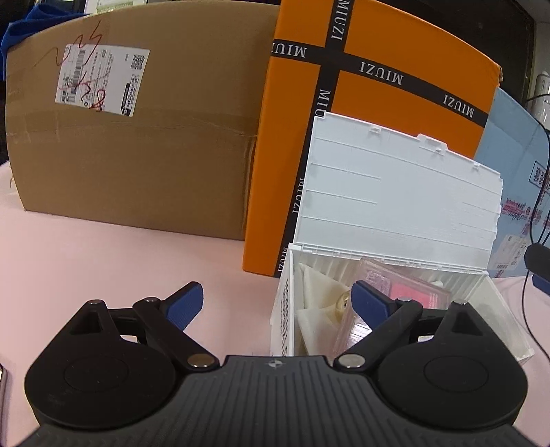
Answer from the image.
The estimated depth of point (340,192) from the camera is 184 millimetres.
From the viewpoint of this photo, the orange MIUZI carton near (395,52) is 149 millimetres away.
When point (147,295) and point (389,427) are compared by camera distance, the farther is point (147,295).
